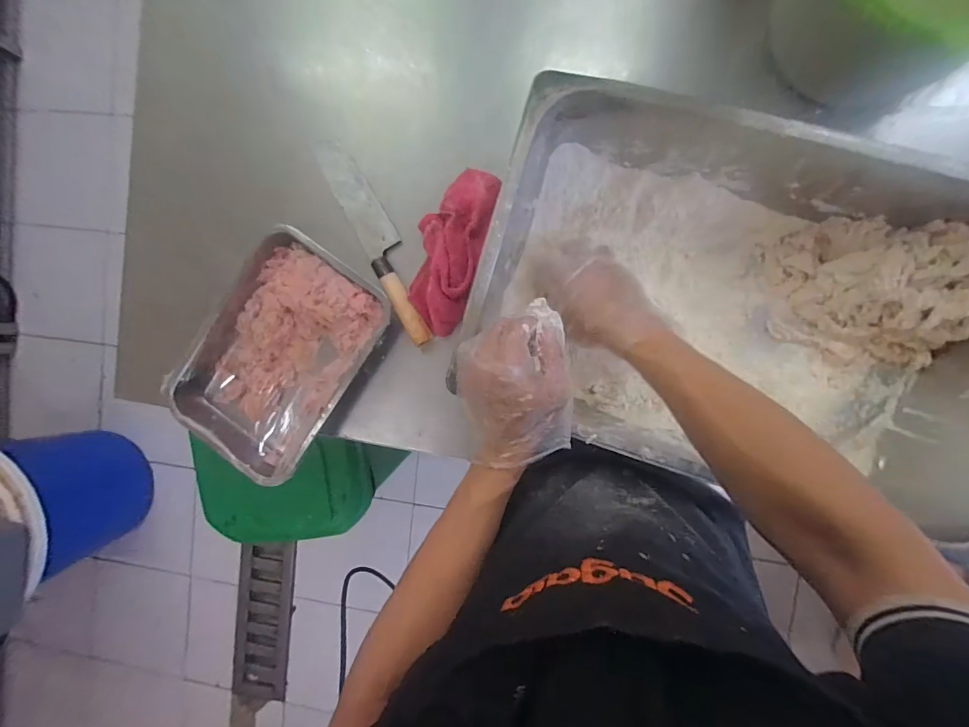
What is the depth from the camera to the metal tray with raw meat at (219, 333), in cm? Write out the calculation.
Edges: (343, 262), (215, 451)
Actual span parallel to the image plane ≈ 30.9 cm
Span in pixels = √((343 - 215)² + (451 - 262)²) = 228 px
Focal length ≈ 440 px
Depth = focal length × actual span / span in pixels = 440 × 30.9 / 228 = 59.6 cm
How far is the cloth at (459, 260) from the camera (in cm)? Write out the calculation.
Edges: (480, 169), (432, 334)
Actual span parallel to the image plane ≈ 21.8 cm
Span in pixels = √((480 - 432)² + (334 - 169)²) = 172 px
Depth = focal length × actual span / span in pixels = 440 × 21.8 / 172 = 55.8 cm
